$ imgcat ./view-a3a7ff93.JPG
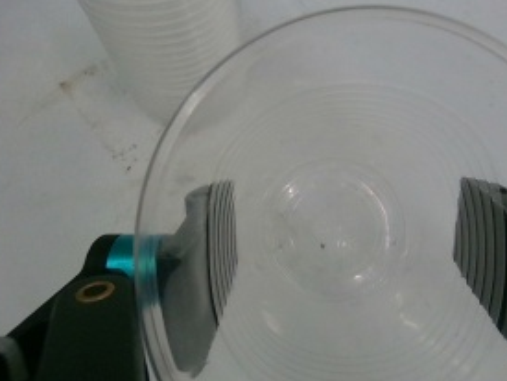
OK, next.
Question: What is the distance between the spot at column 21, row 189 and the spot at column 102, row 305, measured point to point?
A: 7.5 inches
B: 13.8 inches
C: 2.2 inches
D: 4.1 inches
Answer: A

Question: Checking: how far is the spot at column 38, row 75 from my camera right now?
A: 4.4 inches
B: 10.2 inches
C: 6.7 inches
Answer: B

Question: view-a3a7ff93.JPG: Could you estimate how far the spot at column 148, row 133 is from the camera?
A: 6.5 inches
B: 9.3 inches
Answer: B

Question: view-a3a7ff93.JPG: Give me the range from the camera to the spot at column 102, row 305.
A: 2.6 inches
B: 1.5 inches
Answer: A

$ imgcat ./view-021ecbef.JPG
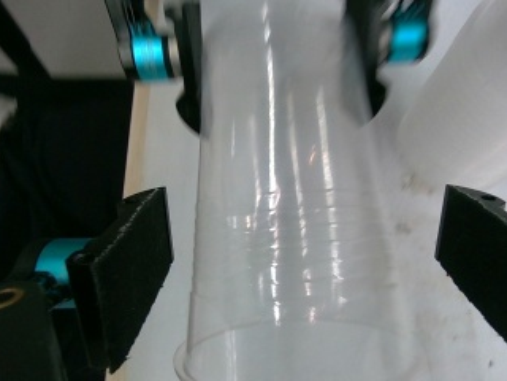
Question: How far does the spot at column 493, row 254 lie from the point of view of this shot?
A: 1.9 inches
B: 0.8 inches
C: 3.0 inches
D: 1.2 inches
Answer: C

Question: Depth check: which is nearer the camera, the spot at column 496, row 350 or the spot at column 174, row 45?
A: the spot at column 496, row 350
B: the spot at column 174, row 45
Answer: B

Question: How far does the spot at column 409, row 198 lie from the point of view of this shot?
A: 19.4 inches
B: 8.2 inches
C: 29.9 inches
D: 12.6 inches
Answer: B

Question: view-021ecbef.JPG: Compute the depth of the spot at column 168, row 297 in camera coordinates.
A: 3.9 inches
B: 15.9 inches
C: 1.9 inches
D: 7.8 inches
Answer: D

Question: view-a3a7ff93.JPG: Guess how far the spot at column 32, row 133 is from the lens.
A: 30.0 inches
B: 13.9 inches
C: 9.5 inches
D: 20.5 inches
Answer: C

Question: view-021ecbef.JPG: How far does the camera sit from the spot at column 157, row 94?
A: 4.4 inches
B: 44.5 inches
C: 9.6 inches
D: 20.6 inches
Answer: C

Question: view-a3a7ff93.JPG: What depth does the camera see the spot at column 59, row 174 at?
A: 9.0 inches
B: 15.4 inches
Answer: A

